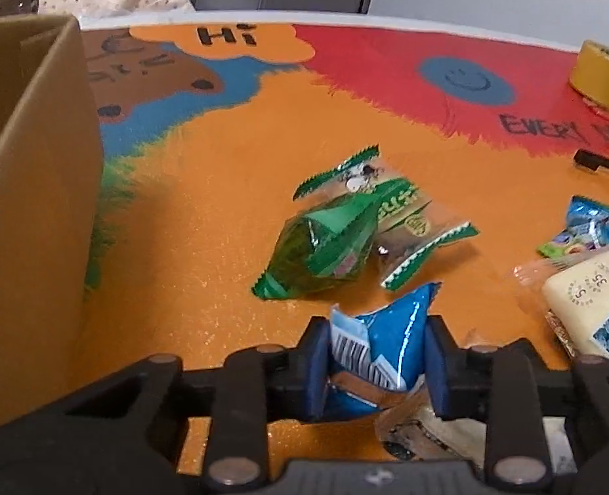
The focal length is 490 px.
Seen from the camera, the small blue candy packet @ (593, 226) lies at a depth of 9.9 inches.
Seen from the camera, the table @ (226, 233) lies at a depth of 9.7 inches.
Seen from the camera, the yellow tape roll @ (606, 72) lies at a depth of 16.5 inches.
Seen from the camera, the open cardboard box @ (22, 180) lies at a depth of 5.1 inches.
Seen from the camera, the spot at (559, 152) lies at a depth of 14.0 inches.
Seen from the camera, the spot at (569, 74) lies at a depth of 19.2 inches.
